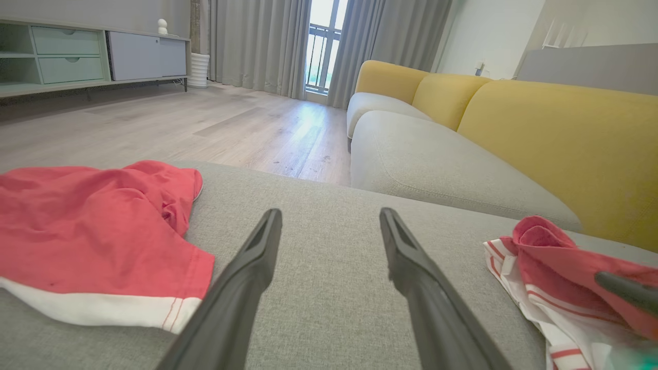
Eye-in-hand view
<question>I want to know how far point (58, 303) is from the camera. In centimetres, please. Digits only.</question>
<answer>15.7</answer>
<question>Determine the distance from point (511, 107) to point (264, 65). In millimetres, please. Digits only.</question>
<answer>3131</answer>
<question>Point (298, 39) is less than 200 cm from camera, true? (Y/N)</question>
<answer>N.</answer>
